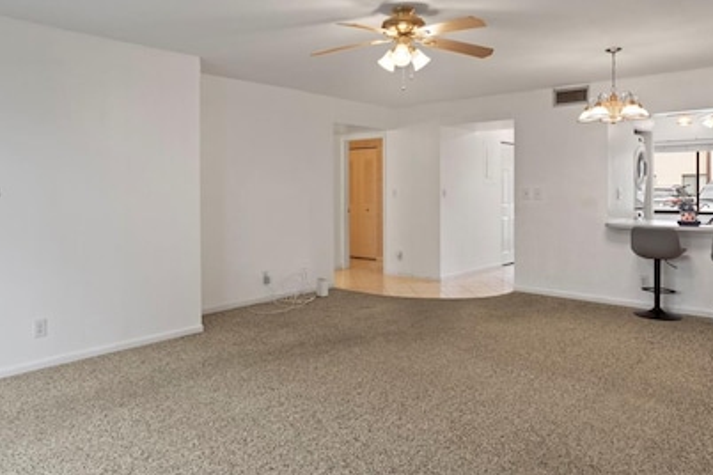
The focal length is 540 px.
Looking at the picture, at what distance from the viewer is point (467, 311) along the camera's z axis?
5.87 m

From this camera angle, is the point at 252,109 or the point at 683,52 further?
the point at 252,109

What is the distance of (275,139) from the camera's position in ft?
20.2

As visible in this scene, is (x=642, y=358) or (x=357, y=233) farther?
(x=357, y=233)

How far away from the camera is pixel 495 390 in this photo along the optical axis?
357 cm

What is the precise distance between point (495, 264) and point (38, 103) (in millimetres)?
7017

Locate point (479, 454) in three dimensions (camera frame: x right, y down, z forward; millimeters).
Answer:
(594, 1045, 2729)

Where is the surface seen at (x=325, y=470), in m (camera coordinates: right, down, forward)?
(-0.15, 1.07, 2.58)

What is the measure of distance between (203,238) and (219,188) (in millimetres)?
551

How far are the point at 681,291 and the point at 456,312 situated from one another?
7.80 ft

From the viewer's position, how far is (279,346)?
14.9ft

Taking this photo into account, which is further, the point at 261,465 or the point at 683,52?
the point at 683,52

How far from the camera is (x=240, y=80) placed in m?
5.70

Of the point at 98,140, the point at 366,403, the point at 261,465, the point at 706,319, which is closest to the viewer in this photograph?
the point at 261,465

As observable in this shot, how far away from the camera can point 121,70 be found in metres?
4.27

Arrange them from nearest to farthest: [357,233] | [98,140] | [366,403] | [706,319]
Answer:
[366,403]
[98,140]
[706,319]
[357,233]

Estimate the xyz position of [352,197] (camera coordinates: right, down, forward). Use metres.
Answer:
(-0.09, -0.71, 9.33)

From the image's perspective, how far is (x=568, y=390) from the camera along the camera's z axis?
3589mm

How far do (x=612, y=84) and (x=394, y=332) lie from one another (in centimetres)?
358

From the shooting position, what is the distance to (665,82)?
18.6 ft

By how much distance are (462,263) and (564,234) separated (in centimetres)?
193

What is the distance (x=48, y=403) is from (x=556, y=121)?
5.80 meters

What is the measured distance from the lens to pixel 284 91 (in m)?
6.18
